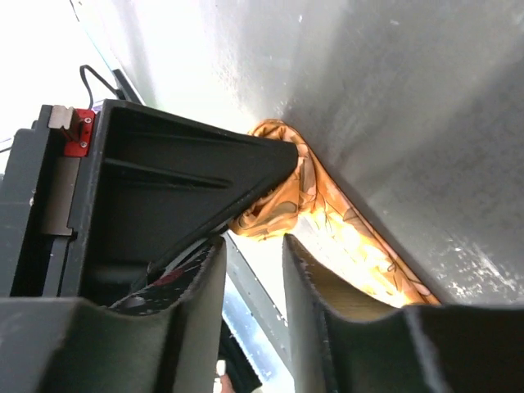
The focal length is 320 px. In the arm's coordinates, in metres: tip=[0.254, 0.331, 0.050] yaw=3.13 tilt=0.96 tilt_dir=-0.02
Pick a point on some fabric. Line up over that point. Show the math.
Fabric: pixel (308, 194)
Going straight down, the gripper lands at: (265, 236)
Gap right in the picture ~ -0.001 m
Gap up in the picture ~ 0.013 m
Picture right, in the arm's axes = (cos(yaw), sin(yaw)) = (cos(3.13), sin(3.13)) = (-1.000, 0.012)
Picture up, in the arm's axes = (-sin(yaw), cos(yaw)) = (-0.012, -1.000)
Move = gap right * picture right + gap up * picture up = -0.001 * (-1.000, 0.012) + 0.013 * (-0.012, -1.000) = (0.001, -0.013) m
Target = tip + move = (0.254, 0.331) + (0.001, -0.013) = (0.255, 0.318) m
Length of the move = sqrt(0.001**2 + (-0.013)**2) = 0.013 m
Lined up before the move (within 0.02 m)? 0.013 < 0.02, so yes
